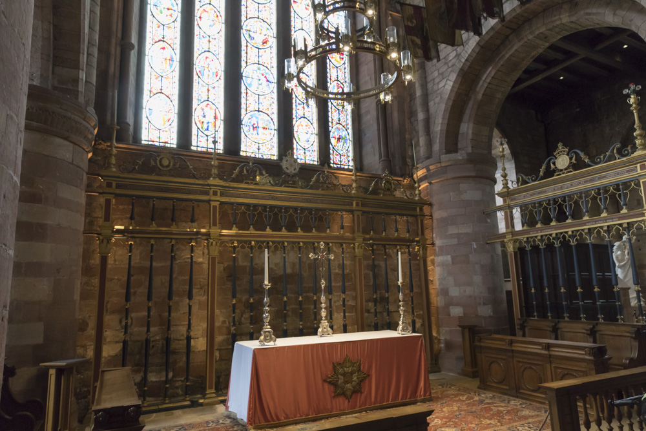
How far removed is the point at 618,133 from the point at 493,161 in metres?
5.49

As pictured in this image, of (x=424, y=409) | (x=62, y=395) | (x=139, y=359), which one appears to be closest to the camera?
(x=424, y=409)

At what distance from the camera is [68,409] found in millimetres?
4254

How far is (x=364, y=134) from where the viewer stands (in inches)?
377

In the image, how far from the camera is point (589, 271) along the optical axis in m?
10.9

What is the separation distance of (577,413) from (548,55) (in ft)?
30.5

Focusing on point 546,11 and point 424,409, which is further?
point 546,11

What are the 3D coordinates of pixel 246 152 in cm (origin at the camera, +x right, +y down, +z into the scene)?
(-142, -116, 825)

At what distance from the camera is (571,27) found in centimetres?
717

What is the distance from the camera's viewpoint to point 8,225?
1.58 m

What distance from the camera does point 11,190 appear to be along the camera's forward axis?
5.32ft

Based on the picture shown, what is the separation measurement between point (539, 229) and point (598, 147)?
6.95m

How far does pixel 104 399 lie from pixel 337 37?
407 cm

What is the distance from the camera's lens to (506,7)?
732 cm

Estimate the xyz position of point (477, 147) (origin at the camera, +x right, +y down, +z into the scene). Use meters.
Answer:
(2.90, -1.27, 8.35)

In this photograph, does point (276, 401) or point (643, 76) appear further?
point (643, 76)

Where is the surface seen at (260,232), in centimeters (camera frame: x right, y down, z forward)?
(-91, 25, 651)

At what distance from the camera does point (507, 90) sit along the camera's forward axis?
27.5ft

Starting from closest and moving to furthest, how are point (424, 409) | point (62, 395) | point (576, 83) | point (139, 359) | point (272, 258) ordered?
point (424, 409)
point (62, 395)
point (139, 359)
point (272, 258)
point (576, 83)

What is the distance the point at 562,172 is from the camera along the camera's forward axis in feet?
21.3

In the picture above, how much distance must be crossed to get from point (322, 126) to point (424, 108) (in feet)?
6.82

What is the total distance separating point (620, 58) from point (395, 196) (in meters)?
6.86
